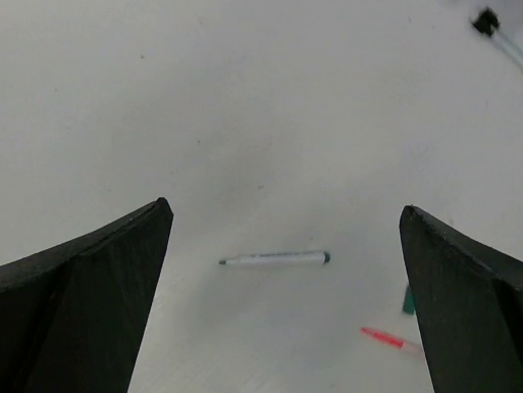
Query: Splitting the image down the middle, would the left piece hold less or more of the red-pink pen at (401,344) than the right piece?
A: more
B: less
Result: B
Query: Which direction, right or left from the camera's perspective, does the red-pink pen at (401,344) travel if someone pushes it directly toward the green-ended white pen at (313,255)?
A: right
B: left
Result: B
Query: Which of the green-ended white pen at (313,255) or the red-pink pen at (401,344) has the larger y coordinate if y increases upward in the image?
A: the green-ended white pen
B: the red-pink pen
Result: A
